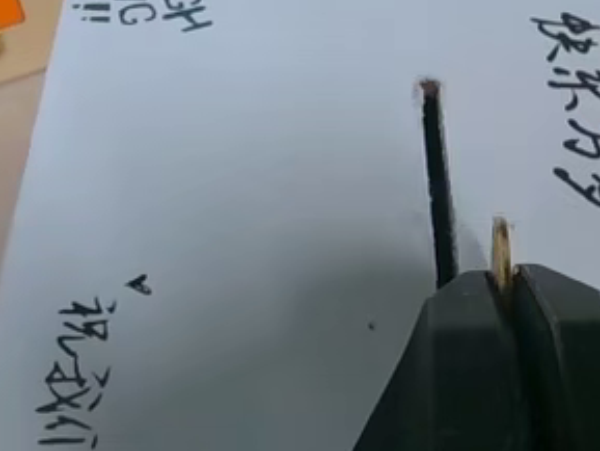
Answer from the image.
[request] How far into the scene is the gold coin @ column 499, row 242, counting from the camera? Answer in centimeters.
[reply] roughly 11.1 centimetres
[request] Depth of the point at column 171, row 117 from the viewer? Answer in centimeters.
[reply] roughly 12.9 centimetres
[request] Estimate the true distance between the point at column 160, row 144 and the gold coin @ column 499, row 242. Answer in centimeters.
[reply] roughly 5.2 centimetres
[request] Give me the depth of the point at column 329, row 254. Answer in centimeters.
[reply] roughly 11.6 centimetres
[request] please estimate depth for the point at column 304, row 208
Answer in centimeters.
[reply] roughly 12.0 centimetres
